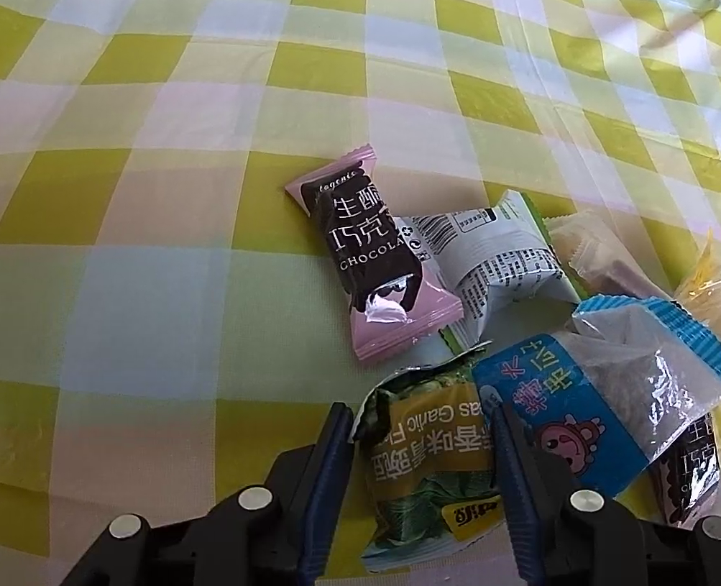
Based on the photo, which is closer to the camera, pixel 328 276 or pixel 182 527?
pixel 182 527

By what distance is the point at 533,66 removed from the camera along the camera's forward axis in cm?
30.3

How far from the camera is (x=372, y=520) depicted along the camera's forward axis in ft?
0.399

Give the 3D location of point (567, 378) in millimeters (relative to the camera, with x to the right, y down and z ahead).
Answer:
(63, 26, 123)

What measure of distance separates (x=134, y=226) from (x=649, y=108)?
0.406 meters

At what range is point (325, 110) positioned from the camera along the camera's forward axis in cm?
21.7

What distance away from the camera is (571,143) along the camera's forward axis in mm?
257

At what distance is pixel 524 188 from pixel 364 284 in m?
0.122

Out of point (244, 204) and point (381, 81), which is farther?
point (381, 81)

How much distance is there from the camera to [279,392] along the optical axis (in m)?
0.138

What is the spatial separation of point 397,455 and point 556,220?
0.453 ft

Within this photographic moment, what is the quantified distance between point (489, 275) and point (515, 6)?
330 millimetres

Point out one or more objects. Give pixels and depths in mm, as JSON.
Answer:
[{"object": "blue packet", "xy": [609, 397], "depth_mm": 115}, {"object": "white packet", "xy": [494, 254], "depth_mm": 149}, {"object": "pink chocolate packet", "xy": [375, 254], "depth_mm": 149}, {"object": "checked tablecloth", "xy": [134, 131], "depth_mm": 185}, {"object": "green garlic-pea packet", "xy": [429, 477], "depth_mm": 106}]

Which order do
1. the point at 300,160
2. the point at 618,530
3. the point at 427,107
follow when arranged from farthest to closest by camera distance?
the point at 427,107
the point at 300,160
the point at 618,530

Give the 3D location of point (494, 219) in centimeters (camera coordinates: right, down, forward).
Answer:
(4.9, -2.7, 15.5)

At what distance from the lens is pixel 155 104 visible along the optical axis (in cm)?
19.7

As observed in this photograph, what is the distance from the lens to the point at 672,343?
0.393ft

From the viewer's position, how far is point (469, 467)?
0.348ft
